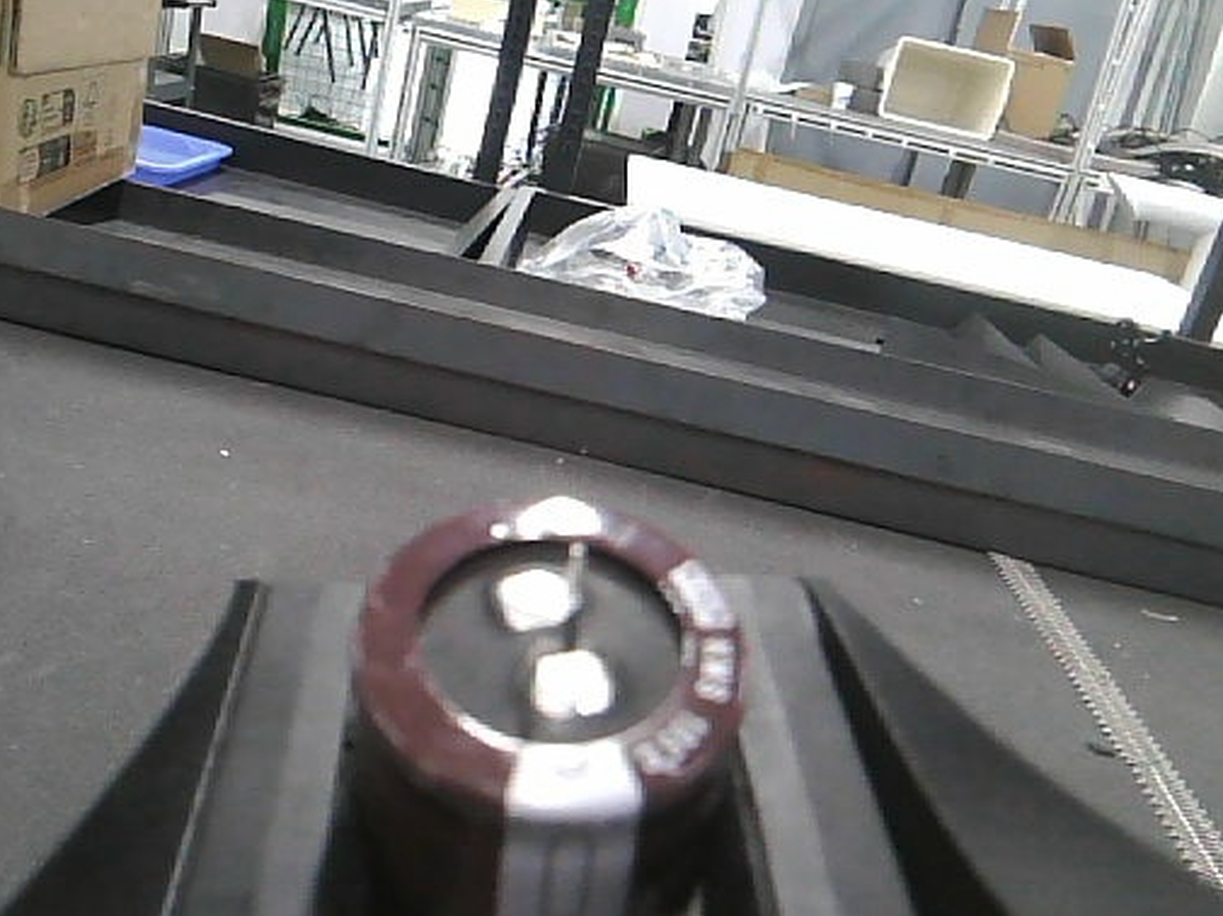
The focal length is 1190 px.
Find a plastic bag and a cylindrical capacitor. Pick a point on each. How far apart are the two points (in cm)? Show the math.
Plastic bag: at (635, 253), depth ~ 148.4 cm
Cylindrical capacitor: at (548, 670), depth ~ 8.9 cm
Gap across the image ~ 19.2 cm
Depth gap = 148.4 - 8.9 = 139.5 cm
Total distance = sqrt(gap across the image**2 + depth gap**2) = sqrt(19.2**2 + 139.5**2) = 140.8 cm
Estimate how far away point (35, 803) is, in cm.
41.6
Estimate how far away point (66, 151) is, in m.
0.906
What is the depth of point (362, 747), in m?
0.086
